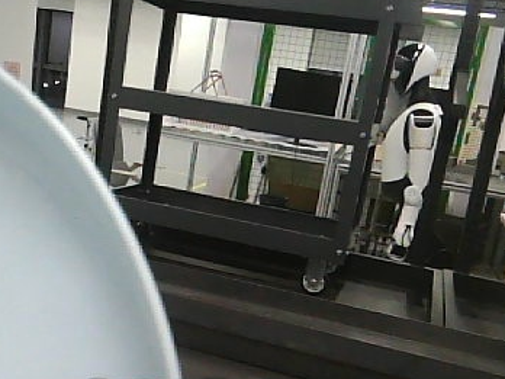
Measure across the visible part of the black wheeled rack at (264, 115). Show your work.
True size: about 72.7 cm
Endpoints: (106, 70), (370, 146)
Size in pixels = sqrt((370 - 106)^2 + (146 - 70)^2) = 275 px
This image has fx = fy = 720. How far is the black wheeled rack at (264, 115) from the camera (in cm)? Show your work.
Distance = focal length * true size / size in pixels = 720 * 72.7 / 275 = 190.3 cm
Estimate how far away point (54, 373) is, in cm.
15.2
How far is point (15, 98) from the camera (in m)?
0.14
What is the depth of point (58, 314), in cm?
15.2
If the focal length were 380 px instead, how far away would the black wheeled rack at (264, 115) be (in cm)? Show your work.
Distance = focal length * true size / size in pixels = 380 * 72.7 / 275 = 100.5 cm
